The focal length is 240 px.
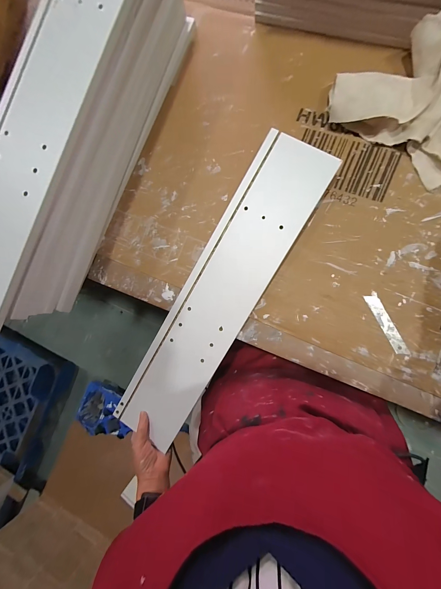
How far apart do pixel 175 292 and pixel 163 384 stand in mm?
165

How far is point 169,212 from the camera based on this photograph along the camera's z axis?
42.7 centimetres

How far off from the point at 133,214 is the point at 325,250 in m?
0.346

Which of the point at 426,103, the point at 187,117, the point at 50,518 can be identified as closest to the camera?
the point at 426,103

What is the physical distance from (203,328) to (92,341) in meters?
1.123

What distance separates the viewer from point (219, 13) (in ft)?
1.393

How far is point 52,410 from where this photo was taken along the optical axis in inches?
48.56

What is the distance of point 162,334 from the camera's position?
1.359 ft

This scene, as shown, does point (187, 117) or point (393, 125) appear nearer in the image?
point (393, 125)

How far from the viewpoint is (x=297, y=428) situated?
247mm

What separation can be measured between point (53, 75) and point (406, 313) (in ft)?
2.055

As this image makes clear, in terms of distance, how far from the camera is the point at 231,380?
0.416 meters

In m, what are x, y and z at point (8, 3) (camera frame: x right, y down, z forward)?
(-0.417, -0.571, 0.463)

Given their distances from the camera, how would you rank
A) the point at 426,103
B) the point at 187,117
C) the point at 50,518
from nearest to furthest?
1. the point at 426,103
2. the point at 187,117
3. the point at 50,518

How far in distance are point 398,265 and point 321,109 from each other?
0.283 m

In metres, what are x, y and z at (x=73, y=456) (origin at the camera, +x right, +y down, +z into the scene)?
(-0.758, 0.831, 1.214)

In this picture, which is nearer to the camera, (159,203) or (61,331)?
(159,203)

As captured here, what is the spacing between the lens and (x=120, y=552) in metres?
0.174

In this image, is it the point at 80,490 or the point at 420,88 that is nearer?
the point at 420,88

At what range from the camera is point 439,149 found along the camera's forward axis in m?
0.347

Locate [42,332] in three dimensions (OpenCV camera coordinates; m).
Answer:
(-0.992, 0.212, 1.312)

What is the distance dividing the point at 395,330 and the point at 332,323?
89 mm

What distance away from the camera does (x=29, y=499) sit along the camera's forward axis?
121.8cm
